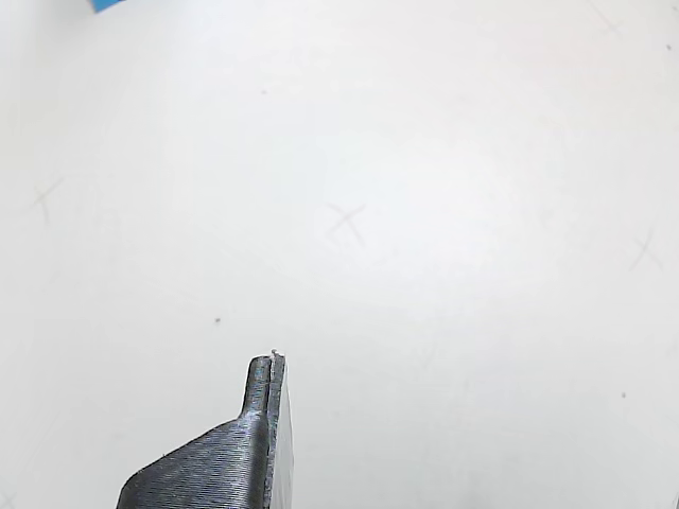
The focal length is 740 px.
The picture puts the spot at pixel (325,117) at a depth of 252 mm.
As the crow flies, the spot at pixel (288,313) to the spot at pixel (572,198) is 107 mm.
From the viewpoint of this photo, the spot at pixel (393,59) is 264 mm away.
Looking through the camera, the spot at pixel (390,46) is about 266 mm away.
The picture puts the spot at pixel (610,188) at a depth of 252 mm.
